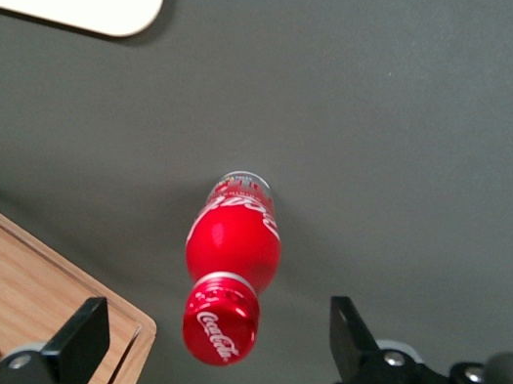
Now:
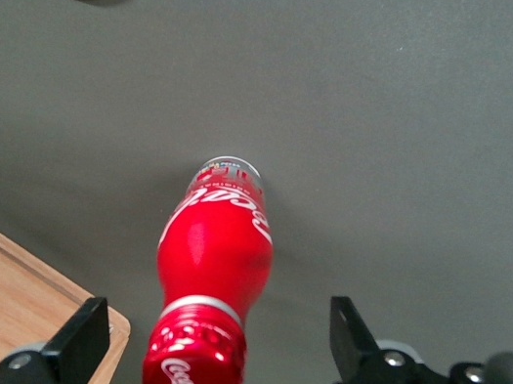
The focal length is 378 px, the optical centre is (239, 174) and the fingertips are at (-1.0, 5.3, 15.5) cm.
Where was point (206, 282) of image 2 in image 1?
[227, 264]
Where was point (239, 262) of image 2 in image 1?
[253, 251]
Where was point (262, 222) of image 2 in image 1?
[271, 222]
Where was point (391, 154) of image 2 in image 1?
[385, 166]
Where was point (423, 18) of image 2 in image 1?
[408, 47]
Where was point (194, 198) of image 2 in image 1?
[214, 204]
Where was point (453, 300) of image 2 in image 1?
[453, 305]
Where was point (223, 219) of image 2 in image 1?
[238, 219]
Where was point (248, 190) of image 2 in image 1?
[259, 197]
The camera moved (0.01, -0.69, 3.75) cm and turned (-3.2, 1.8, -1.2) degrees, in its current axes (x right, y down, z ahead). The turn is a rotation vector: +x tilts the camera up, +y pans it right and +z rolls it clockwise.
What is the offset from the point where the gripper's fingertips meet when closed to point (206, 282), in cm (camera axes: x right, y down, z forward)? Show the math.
Match in image 1: (227, 264)
Lens distortion: small
Without the rotation = (227, 264) rotated by (3.2, -1.8, 1.2) degrees = (214, 242)
Shift in y = 242 − 282 = -40 px
Pixels from centre = 242 − 174 = 68 px
Depth = (focal length × move down − pixels from centre × move ahead) / shift = (378 × (-0.69) − 68 × 3.75) / (-40) = (-260.82 − 255) / (-40) = -515.82 / (-40) = 12.9 cm
Right of the camera = (x − centre x) × depth / focal length = (206 − 239) × 12.9 / 378 = -1.1 cm
Down from the camera = (y − centre y) × depth / focal length = (282 − 174) × 12.9 / 378 = 3.7 cm
Offset = (right, down, depth) − fingertips = (-1.1, 3.7, 12.9) − (-1.0, 5.3, 15.5) = (-0.1, -1.6, -2.6) cm
If I closed now, would that point be between the fingertips? no
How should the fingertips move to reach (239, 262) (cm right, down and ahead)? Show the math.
Match in image 1: (253, 251)
Lens distortion: small
Without the rotation = (253, 251) rotated by (3.2, -1.8, 1.2) degrees = (240, 229)
Shift in y = 229 − 262 = -33 px
Pixels from centre = 229 − 174 = 55 px
Depth = (focal length × move down − pixels from centre × move ahead) / shift = (378 × (-0.69) − 55 × 3.75) / (-33) = (-260.82 − 206.25) / (-33) = -467.07 / (-33) = 14.2 cm
Right of the camera = (x − centre x) × depth / focal length = (239 − 239) × 14.2 / 378 = 0.0 cm
Down from the camera = (y − centre y) × depth / focal length = (262 − 174) × 14.2 / 378 = 3.3 cm
Offset = (right, down, depth) − fingertips = (0.0, 3.3, 14.2) − (-1.0, 5.3, 15.5) = (1.0, -2.0, -1.3) cm
If I closed now, would that point be between the fingertips? no
